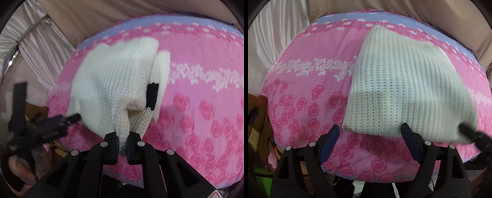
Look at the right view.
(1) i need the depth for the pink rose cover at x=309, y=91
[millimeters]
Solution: 188
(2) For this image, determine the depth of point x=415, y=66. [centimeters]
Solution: 13.1
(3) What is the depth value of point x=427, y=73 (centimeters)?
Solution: 13.0
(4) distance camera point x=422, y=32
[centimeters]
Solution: 33.0
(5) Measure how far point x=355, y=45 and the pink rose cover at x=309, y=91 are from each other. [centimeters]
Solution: 18.3
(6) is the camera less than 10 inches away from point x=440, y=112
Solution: Yep
